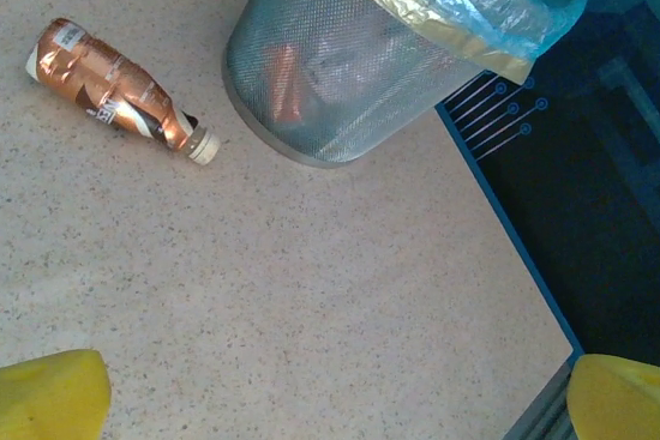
Sharing only one half of the picture, left or right, which half would mostly leave out the brown-labelled bottle @ (72,62)?
right
To centre the brown-labelled bottle @ (72,62) in the photo, should the camera be panned right or left?
left
